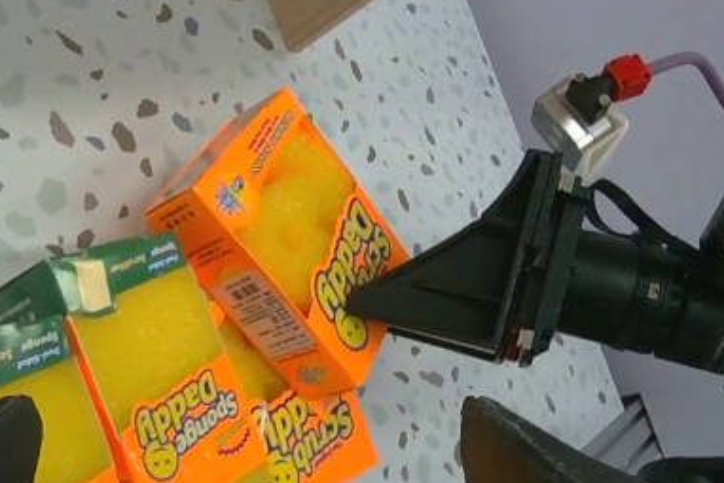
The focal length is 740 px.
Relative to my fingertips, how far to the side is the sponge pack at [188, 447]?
Left 3.2 cm.
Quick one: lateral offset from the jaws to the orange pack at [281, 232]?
Right 0.7 cm.
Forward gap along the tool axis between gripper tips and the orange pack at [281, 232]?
18.1 cm.
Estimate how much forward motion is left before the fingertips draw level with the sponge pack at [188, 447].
7.2 cm.
